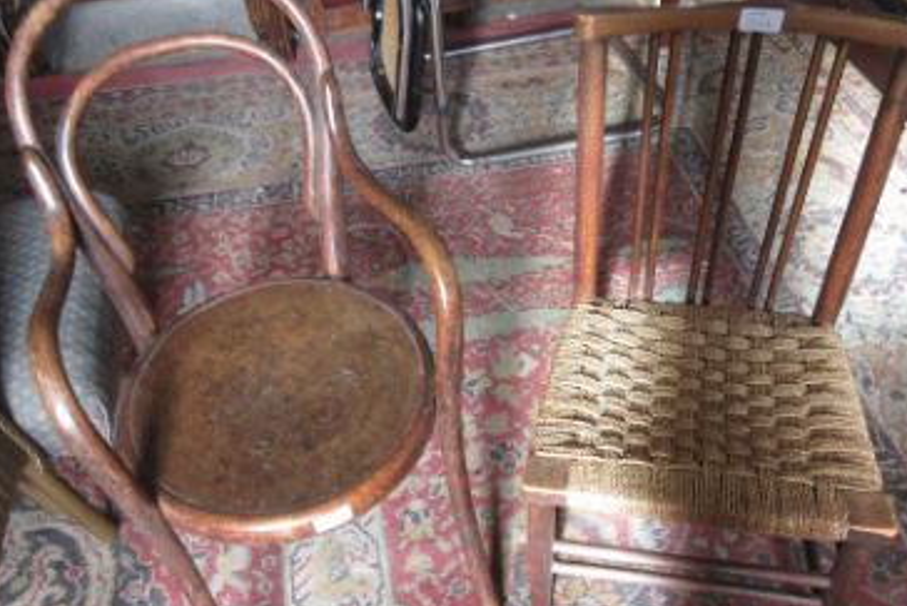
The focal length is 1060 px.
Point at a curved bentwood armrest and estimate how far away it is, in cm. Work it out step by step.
Position in the image: (51, 332)
Endpoints: (31, 145), (113, 502)
Size in pixels = √((113 − 31)² + (502 − 145)²) = 366 px
Actual size ≈ 43.0 cm
Distance from the camera = focal length × actual size ÷ size in pixels = 1060 × 43.0 ÷ 366 = 124.5 cm
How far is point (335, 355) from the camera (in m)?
1.632
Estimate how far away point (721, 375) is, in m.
1.665
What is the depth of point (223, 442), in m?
1.524
